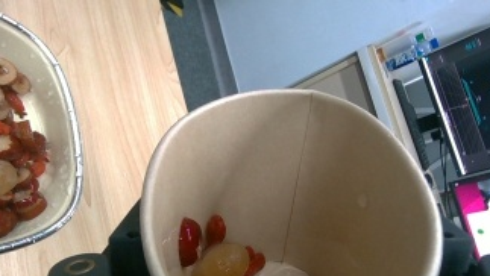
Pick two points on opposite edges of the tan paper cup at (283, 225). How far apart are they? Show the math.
Actual size ≈ 6.4 cm
Edge pixels: (141, 224), (440, 228)
Size in the image = √((440 - 141)² + (228 - 224)²) = 299 px
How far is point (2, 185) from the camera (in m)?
0.170
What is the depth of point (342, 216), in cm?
11.3
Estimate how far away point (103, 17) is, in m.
0.427
